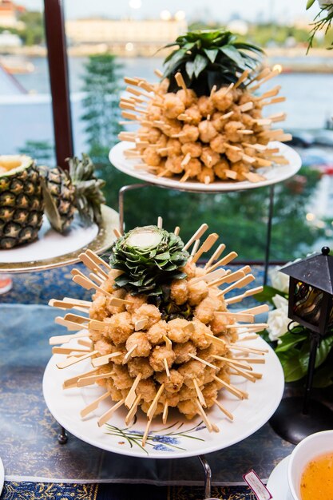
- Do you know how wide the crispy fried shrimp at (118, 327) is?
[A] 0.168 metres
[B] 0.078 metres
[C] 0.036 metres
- [C]
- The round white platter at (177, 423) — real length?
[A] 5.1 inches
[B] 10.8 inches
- [B]
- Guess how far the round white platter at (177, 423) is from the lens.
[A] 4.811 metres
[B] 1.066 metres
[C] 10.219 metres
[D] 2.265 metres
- [B]
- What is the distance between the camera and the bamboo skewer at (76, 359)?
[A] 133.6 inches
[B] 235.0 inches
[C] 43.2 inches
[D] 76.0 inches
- [C]
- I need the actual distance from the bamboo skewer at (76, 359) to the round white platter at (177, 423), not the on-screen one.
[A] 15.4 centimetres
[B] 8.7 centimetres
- [A]
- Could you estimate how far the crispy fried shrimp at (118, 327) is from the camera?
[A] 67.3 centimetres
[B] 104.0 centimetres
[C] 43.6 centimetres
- [B]
